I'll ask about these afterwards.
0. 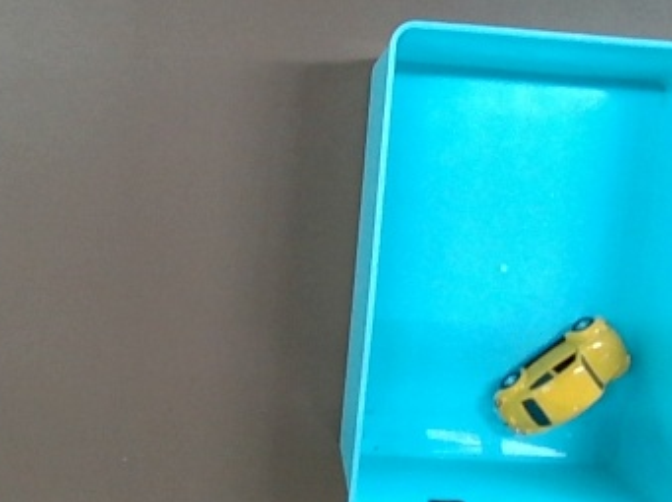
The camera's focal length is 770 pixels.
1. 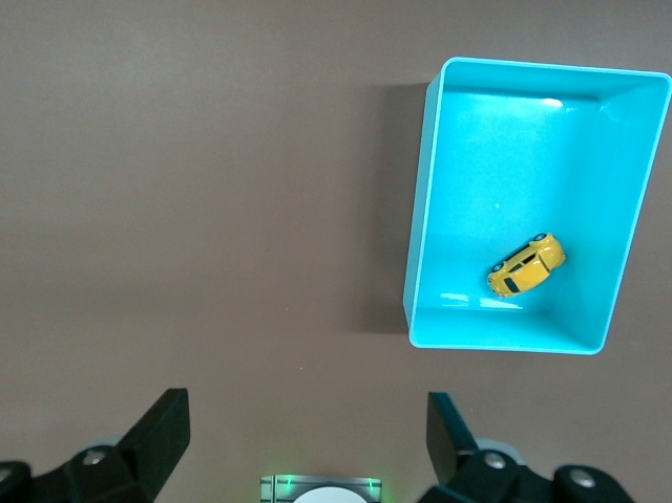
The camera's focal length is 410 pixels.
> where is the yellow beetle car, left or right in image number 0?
Right.
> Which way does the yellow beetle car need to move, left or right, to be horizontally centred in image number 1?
Left.
